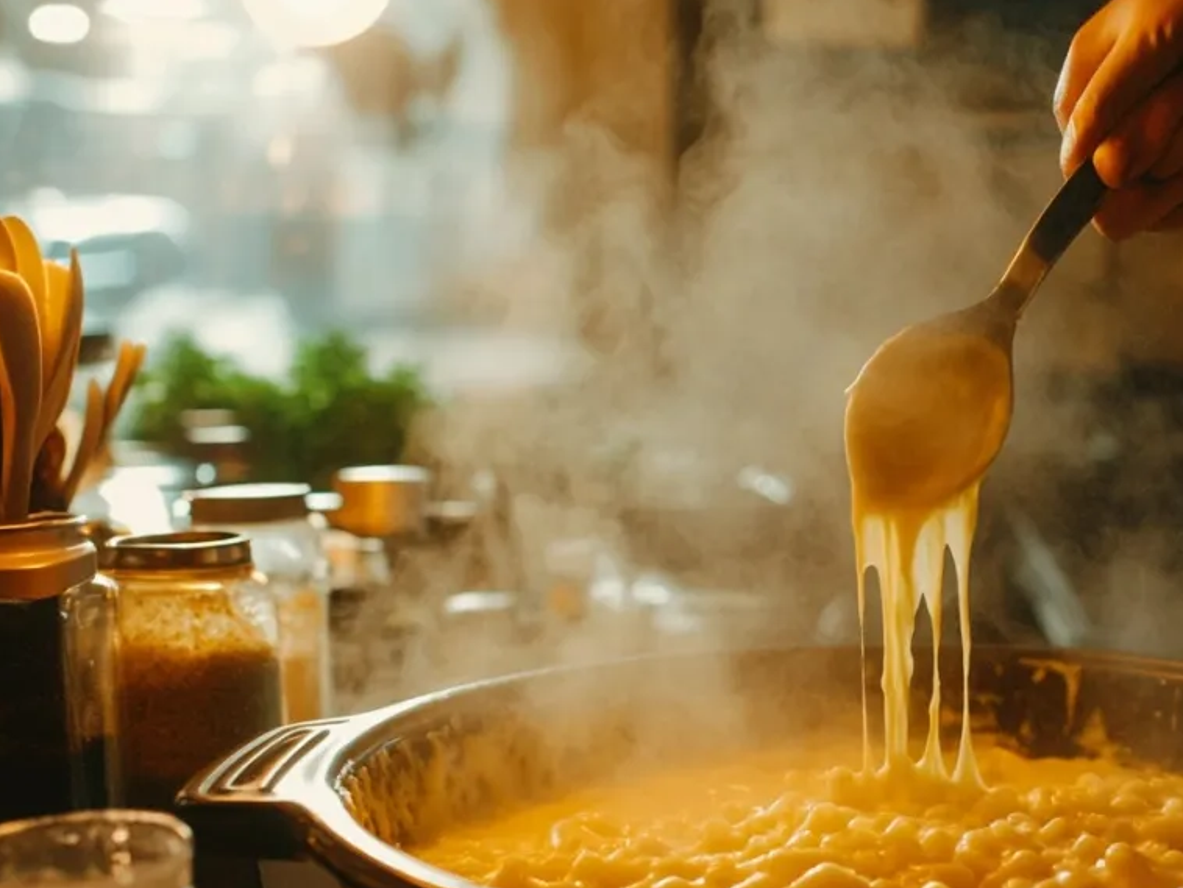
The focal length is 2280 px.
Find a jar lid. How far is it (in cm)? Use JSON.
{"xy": [177, 553], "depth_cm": 87.4}
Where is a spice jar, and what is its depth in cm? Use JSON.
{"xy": [191, 656], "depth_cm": 88.7}
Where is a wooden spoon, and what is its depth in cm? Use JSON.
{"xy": [14, 359], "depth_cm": 81.2}
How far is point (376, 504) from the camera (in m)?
1.292
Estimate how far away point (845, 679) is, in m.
1.069
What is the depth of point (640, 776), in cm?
106.4
